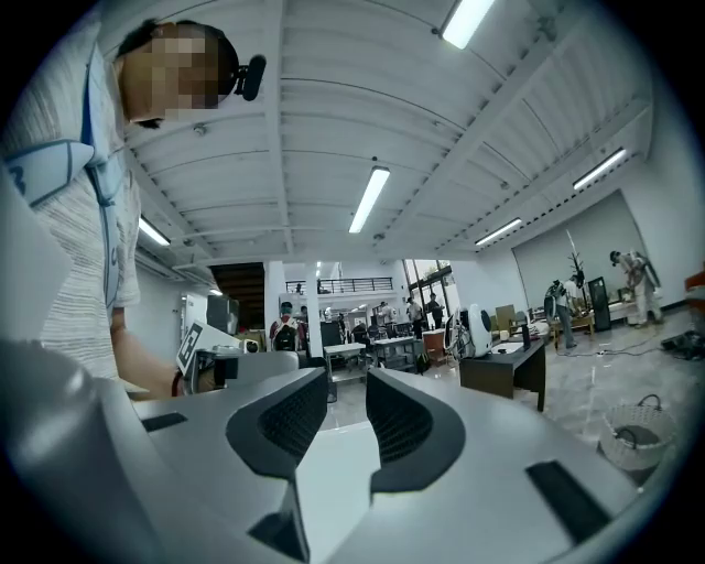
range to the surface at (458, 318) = 46.6 in
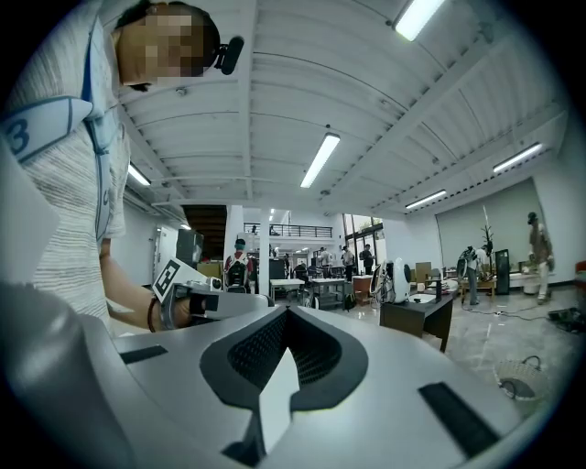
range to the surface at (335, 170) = 95.8 in
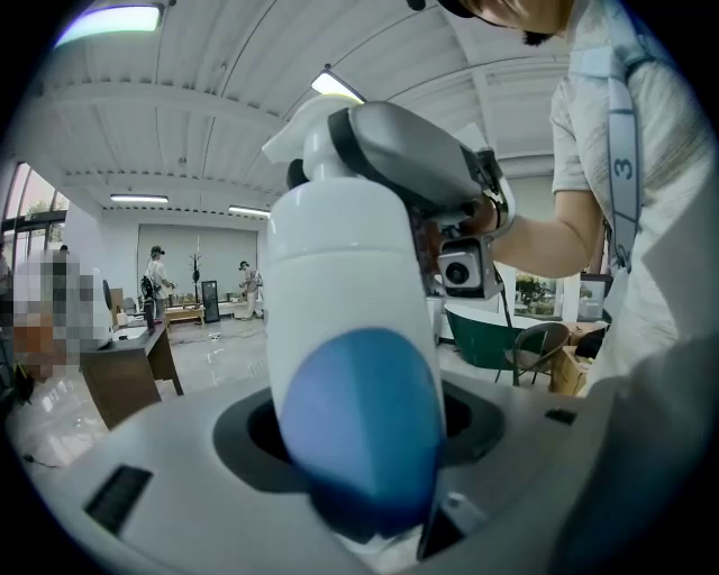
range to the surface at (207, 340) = 91.3 in
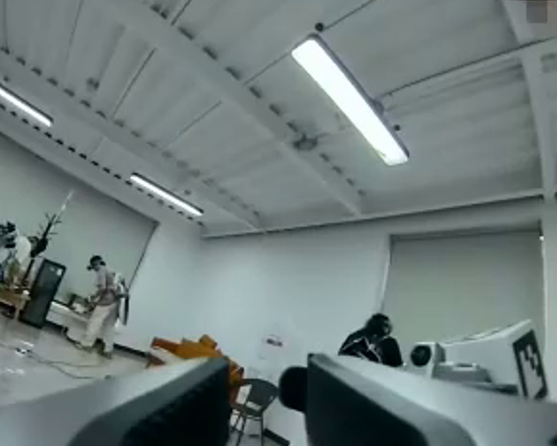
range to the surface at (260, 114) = 90.9 in
